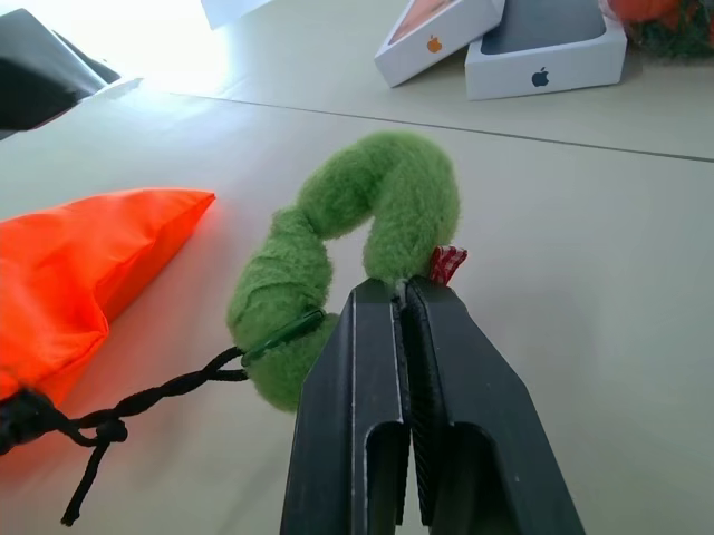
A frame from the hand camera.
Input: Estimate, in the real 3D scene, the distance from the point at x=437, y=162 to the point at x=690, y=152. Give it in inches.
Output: around 7.0 inches
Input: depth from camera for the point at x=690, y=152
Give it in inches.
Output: around 8.2 inches
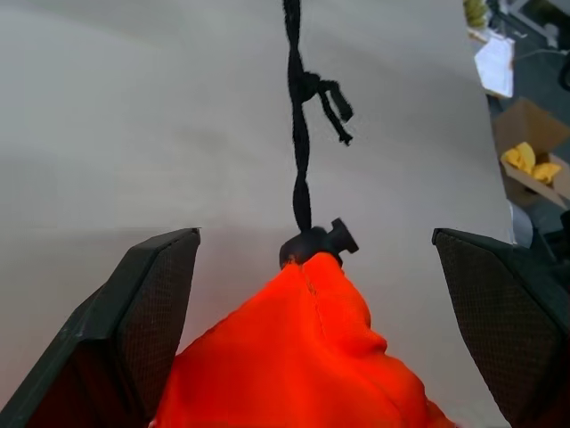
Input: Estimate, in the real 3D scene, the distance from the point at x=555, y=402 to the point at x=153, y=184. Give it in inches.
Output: around 4.9 inches
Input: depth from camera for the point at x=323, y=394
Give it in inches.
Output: around 2.9 inches
